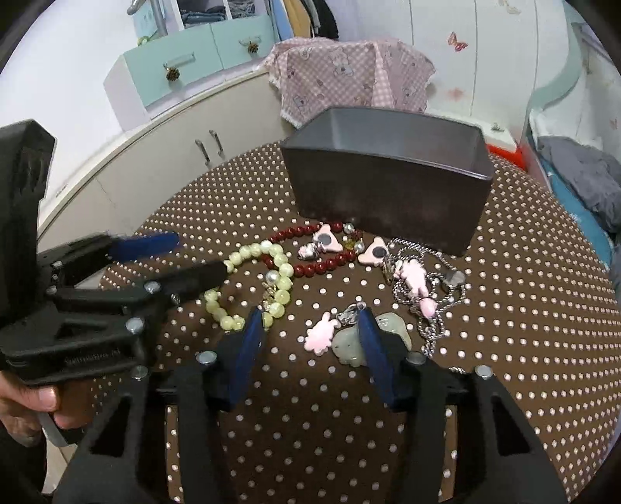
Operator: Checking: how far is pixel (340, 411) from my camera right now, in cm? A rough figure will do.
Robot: Approximately 10 cm.
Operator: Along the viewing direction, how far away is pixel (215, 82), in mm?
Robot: It's roughly 721 mm from the lens.
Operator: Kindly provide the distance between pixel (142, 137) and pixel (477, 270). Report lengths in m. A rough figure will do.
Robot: Straight line: 0.79 m.
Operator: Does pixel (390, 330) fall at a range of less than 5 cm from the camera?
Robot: no
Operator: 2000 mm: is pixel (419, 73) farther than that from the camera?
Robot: no
